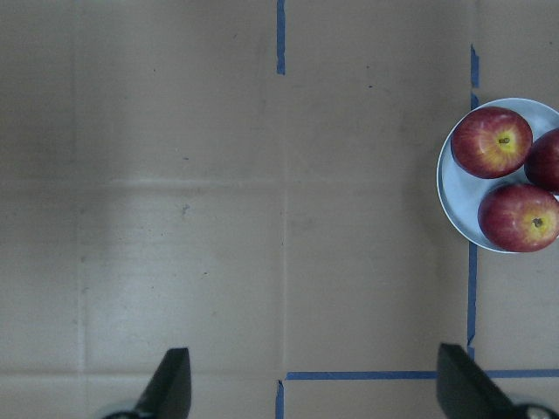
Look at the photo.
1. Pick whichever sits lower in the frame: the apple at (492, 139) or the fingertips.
the fingertips
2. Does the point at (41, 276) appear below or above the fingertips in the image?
above
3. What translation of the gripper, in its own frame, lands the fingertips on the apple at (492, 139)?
20.3 cm to the right, 10.4 cm up and 27.1 cm forward
